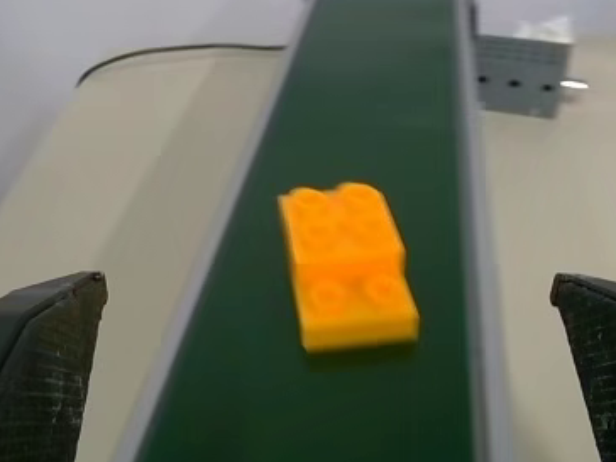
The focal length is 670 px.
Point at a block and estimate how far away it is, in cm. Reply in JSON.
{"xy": [349, 264], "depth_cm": 18.6}
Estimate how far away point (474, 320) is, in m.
0.184
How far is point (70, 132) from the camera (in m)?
0.476
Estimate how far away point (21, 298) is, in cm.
8.5
